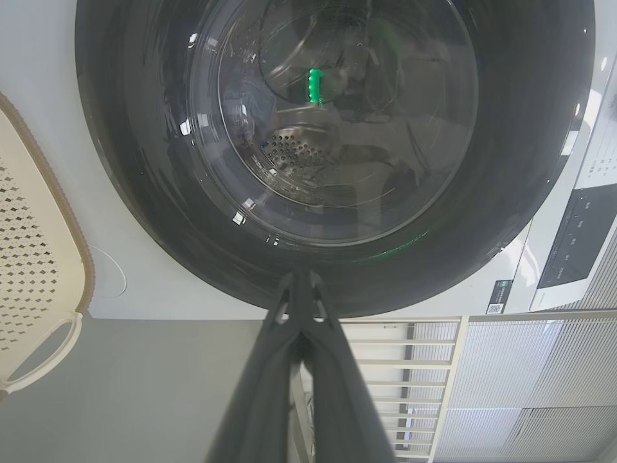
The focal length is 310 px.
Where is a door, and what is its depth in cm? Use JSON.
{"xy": [155, 211], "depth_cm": 33.6}
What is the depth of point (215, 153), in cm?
34.1
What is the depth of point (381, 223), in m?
0.362
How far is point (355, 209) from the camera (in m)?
0.367
